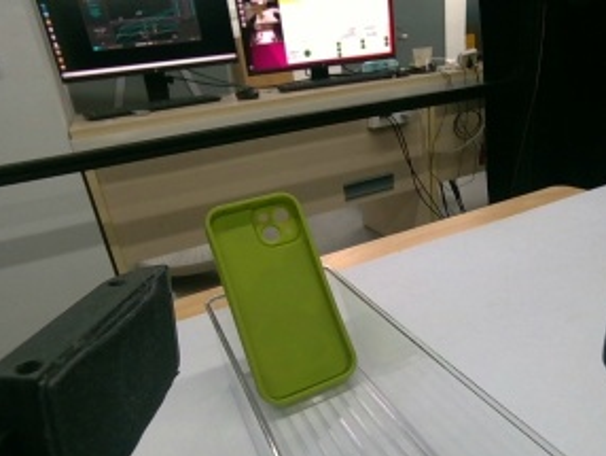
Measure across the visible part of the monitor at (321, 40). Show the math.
True size: about 59.3 cm
Endpoints: (242, 40), (393, 40)
Size in the image = 393 - 242 = 151 px
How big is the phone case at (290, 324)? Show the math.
True size: about 15.4 cm
Endpoints: (249, 200), (313, 393)
Size in the image = sqrt((313 - 249)^2 + (393 - 200)^2) = 203 px
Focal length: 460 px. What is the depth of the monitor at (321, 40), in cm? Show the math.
Distance = focal length * true size / size in the image = 460 * 59.3 / 151 = 180.6 cm
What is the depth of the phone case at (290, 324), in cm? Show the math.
Distance = focal length * true size / size in the image = 460 * 15.4 / 203 = 34.9 cm
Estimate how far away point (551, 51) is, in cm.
137.8
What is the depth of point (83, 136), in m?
1.23
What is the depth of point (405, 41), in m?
2.87
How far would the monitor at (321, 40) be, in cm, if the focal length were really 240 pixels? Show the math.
Distance = focal length * true size / size in the image = 240 * 59.3 / 151 = 94.3 cm
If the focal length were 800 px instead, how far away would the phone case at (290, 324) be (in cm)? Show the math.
Distance = focal length * true size / size in the image = 800 * 15.4 / 203 = 60.7 cm
